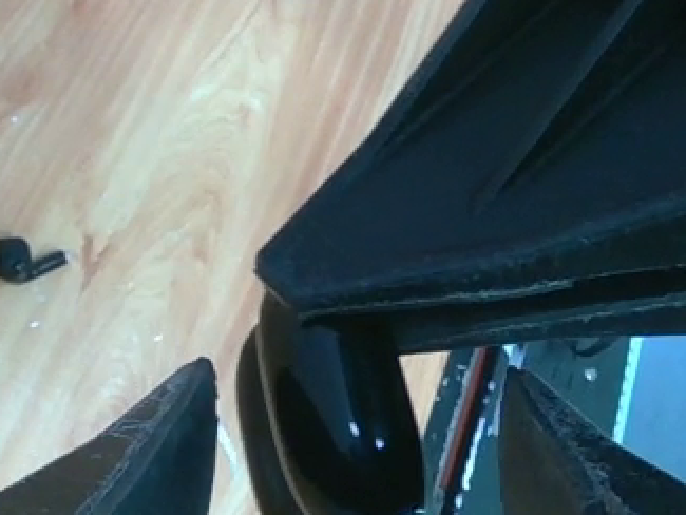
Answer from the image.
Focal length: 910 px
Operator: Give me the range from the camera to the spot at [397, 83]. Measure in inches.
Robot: Roughly 20.5 in.
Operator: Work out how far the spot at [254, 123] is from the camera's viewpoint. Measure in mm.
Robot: Roughly 447 mm.
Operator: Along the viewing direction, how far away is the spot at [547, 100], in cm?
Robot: Roughly 14.4 cm.
